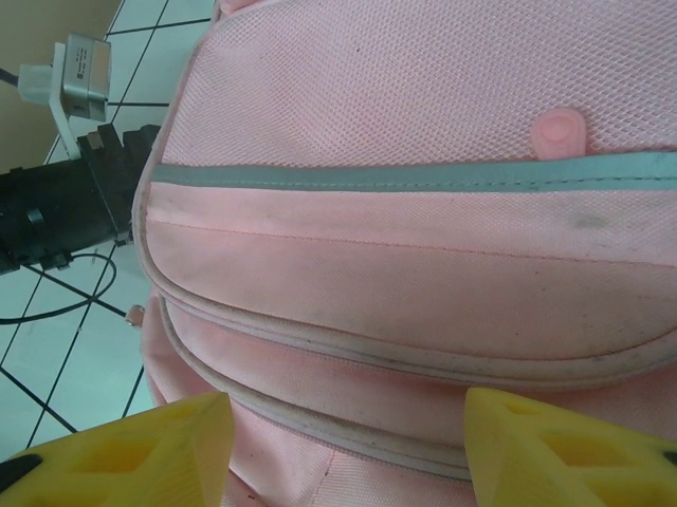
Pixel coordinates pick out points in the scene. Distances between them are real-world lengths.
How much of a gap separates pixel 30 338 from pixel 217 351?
0.357m

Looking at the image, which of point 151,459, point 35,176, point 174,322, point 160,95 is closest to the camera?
point 151,459

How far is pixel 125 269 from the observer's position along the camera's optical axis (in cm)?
36.7

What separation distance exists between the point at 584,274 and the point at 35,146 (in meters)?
0.639

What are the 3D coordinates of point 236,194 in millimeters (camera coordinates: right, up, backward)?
(-40, 25, -164)

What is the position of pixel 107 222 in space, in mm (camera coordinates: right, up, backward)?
(-142, 22, -255)

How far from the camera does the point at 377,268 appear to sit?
0.436 feet

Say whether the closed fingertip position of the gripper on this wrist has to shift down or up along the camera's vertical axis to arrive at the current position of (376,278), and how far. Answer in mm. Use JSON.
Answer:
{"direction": "up", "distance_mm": 28}

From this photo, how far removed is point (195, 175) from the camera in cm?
17.8

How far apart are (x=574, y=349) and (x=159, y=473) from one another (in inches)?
3.73

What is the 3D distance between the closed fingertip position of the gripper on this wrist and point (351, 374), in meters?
0.036

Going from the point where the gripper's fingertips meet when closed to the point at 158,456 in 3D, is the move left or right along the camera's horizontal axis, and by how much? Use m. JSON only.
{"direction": "left", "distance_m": 0.030}

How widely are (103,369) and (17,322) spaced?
0.158m

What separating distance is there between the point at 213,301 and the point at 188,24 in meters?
0.401

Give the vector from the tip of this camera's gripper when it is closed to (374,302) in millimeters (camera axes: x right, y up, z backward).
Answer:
(9, 21, -36)

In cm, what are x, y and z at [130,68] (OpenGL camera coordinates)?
(-23.7, 21.7, -47.2)

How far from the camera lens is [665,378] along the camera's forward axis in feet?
0.324

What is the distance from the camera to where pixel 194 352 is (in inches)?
6.55

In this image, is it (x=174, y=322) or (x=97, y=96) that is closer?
(x=174, y=322)

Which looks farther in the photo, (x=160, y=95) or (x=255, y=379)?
(x=160, y=95)

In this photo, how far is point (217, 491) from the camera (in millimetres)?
85

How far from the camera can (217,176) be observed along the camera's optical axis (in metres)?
0.171

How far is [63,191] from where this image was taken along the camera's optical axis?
0.791ft

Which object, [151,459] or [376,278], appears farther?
[376,278]

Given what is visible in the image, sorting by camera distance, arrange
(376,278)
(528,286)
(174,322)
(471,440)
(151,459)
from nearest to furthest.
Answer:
(151,459) → (471,440) → (528,286) → (376,278) → (174,322)

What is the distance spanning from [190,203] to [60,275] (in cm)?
32.0

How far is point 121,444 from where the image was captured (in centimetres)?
7.1
